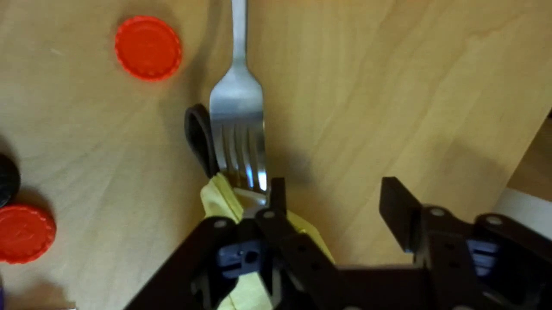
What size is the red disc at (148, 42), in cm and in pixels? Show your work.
Real size ≈ 3.1 cm
Opposite edges: (148, 16), (148, 80)
Size in the image = 80 - 16 = 64 px
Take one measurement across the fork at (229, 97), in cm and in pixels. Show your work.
Real size ≈ 2.6 cm
Opposite edges: (209, 98), (262, 96)
Size in the image = sqrt((262 - 209)^2 + (98 - 96)^2) = 53 px
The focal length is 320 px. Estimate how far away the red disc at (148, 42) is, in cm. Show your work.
Depth = focal length * real size / size in the image = 320 * 3.1 / 64 = 15.5 cm
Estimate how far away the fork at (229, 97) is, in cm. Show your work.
Depth = focal length * real size / size in the image = 320 * 2.6 / 53 = 15.7 cm
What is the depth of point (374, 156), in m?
0.204
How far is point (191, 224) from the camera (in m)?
0.186
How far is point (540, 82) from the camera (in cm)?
21.9
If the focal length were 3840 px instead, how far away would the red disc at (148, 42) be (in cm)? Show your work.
Depth = focal length * real size / size in the image = 3840 * 3.1 / 64 = 186.0 cm
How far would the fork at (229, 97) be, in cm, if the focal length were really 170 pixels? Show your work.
Depth = focal length * real size / size in the image = 170 * 2.6 / 53 = 8.3 cm
